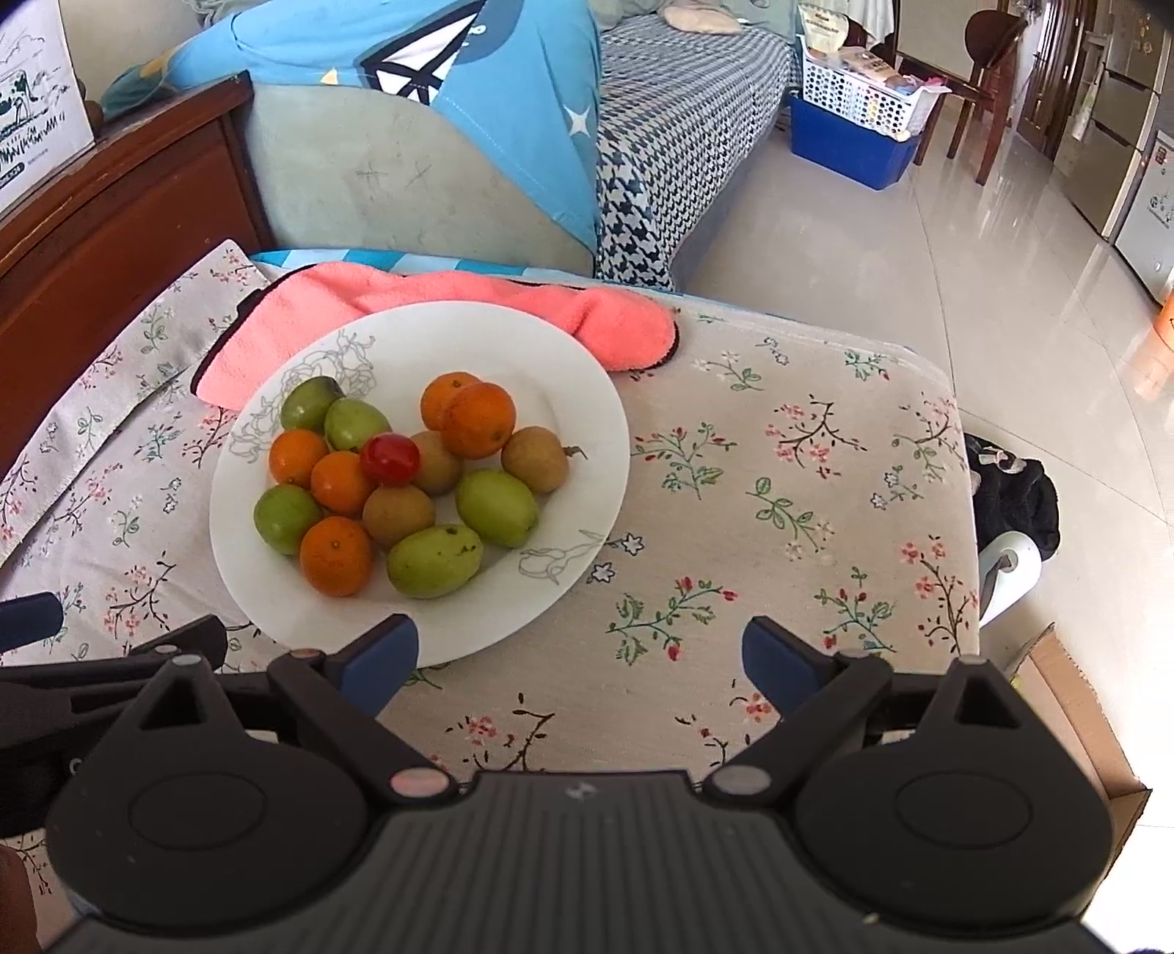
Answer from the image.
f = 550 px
**Is the green fruit at pixel [435, 562] less than 1.4 cm wide from edge to edge?**
no

**Considering only width, is the longan too wide to pass between fingers opened to 4.2 cm?**
no

**From the longan at pixel [534, 459] to the green fruit at pixel [435, 562]: what is the 3D move in camera-relative left/right, up/down and forward/back? Measure in cm.**
3.5 cm to the left, 3.9 cm down, 2.4 cm back

